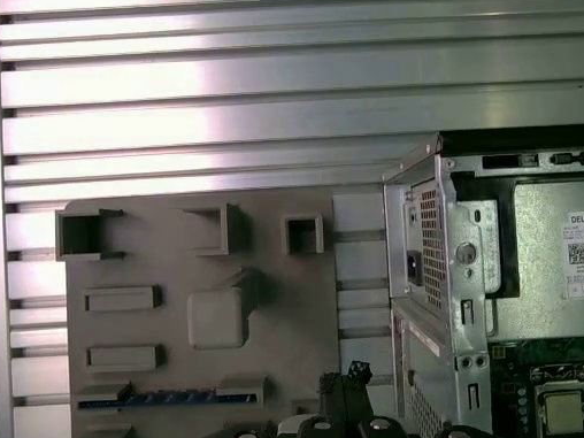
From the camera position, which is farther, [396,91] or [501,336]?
[396,91]

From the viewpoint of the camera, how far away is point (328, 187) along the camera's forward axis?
377 millimetres

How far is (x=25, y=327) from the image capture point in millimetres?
387

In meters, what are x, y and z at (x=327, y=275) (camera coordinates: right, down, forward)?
(0.029, 0.046, 0.371)

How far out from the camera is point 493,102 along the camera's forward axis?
37.3 cm

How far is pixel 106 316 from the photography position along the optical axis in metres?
0.374

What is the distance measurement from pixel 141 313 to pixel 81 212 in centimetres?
9.4

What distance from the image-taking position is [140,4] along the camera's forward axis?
0.385 metres

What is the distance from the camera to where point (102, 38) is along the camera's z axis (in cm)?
38.8

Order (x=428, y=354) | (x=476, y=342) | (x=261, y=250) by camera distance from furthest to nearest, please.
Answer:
(x=261, y=250) > (x=428, y=354) > (x=476, y=342)

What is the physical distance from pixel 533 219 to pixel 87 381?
34.8 centimetres

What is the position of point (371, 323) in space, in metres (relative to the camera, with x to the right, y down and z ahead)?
(0.066, 0.086, 0.373)

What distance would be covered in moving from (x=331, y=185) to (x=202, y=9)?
184 mm

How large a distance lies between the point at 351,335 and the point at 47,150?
0.974 feet

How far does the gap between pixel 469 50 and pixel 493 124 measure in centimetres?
6.7

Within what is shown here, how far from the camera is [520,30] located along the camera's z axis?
0.373 metres

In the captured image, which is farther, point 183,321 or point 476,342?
point 183,321

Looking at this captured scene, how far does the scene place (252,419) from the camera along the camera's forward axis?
368 millimetres

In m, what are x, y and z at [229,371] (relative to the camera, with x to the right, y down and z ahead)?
(-0.050, 0.123, 0.370)

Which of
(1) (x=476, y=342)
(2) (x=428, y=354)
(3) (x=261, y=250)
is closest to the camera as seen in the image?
(1) (x=476, y=342)

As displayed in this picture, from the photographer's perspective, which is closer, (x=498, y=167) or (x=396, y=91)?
(x=498, y=167)

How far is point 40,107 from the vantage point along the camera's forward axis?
39.0cm

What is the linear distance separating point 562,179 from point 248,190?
23.7 centimetres
